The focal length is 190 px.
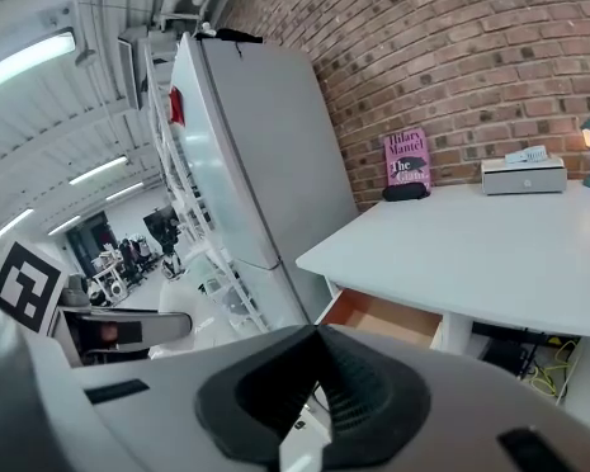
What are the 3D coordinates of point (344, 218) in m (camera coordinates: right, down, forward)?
(0.227, -0.079, 0.861)

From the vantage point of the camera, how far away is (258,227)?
60.9cm

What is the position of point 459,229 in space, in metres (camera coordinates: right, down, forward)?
(0.345, -0.014, 0.320)

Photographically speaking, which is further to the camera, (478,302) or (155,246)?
(155,246)

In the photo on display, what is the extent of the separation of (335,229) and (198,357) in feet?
2.599

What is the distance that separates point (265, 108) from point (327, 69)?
44.3cm

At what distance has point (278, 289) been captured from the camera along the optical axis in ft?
2.222

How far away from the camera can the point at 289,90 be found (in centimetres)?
65.1

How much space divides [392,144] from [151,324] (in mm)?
844

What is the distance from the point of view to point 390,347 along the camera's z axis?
7.5cm

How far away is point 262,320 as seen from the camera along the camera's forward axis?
1.212 meters

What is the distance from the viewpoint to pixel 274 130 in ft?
2.051

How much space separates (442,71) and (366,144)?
0.428 m

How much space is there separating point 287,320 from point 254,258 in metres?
0.321

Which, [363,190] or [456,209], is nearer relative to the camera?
[456,209]

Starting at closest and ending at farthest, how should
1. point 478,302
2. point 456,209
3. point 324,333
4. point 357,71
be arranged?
point 324,333, point 478,302, point 456,209, point 357,71

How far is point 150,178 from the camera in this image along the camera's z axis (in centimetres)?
503.7

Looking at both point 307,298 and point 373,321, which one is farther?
point 307,298

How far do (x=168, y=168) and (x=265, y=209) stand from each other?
146.6 cm

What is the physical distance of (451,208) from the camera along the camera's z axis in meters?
0.415

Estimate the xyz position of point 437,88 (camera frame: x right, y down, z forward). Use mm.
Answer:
(478, -516, 456)

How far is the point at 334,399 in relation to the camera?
3.42 inches

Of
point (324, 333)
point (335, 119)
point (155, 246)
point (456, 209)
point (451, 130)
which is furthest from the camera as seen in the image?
point (155, 246)
